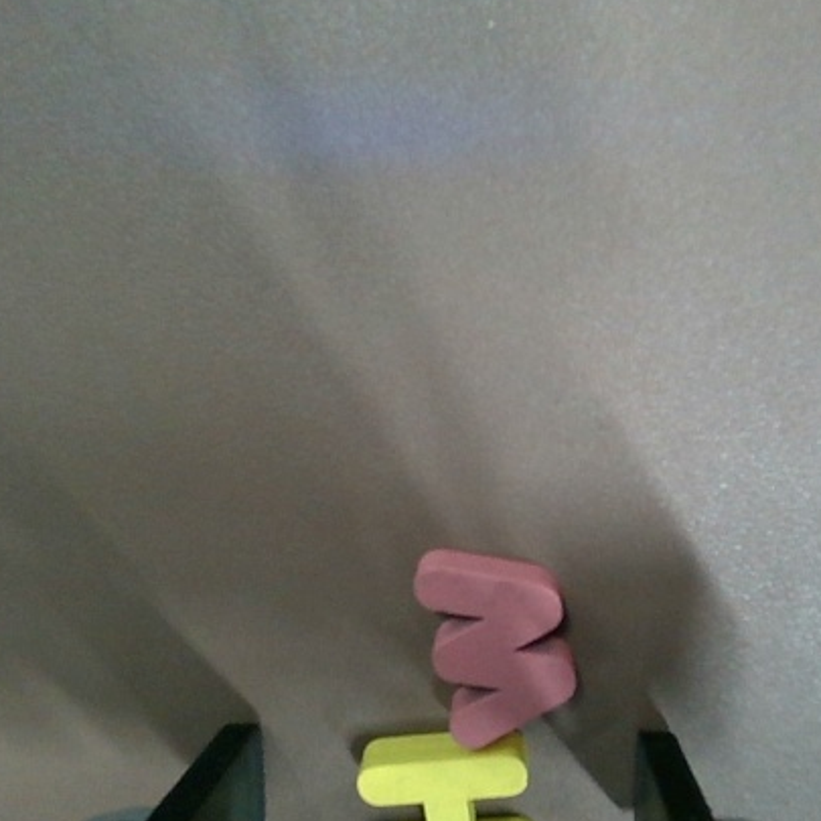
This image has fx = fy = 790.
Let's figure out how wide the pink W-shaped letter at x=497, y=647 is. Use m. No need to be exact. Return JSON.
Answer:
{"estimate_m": 0.02}
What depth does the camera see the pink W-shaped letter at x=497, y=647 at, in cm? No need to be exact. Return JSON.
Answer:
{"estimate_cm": 13}
